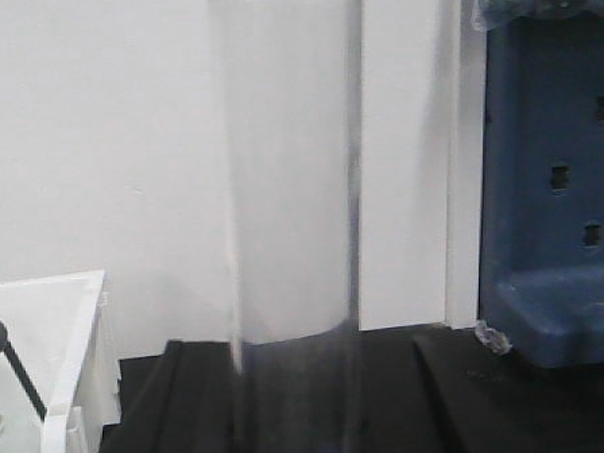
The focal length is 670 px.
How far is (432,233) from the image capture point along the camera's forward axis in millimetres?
609

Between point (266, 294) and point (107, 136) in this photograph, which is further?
point (107, 136)

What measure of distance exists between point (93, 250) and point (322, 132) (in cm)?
51.0

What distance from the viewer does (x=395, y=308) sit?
63.1cm

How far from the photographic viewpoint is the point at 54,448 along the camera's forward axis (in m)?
0.328

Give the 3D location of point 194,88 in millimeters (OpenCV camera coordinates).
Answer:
(-86, -111, 532)

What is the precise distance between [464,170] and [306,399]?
509 millimetres

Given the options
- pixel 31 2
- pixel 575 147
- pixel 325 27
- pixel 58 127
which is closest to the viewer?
pixel 325 27

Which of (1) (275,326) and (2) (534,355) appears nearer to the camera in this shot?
(1) (275,326)

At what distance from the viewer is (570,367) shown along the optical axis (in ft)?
1.803

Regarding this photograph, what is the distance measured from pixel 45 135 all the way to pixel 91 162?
0.040m

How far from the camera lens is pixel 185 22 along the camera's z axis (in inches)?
20.23

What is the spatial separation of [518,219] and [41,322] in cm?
39.8

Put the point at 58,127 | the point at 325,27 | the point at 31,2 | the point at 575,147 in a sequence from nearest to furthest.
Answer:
the point at 325,27
the point at 31,2
the point at 58,127
the point at 575,147

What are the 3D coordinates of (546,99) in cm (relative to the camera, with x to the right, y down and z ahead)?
(19.9, -10.4, 54.5)

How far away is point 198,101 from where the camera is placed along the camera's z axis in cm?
53.6

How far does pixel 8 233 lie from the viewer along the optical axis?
0.549 m

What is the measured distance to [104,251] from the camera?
56.7 centimetres

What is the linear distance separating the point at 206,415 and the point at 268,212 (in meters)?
0.029

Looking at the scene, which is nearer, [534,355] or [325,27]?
[325,27]

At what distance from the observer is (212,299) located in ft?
1.959

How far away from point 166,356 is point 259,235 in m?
0.029

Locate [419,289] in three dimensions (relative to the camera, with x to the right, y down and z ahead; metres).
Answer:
(0.110, 0.059, 0.628)
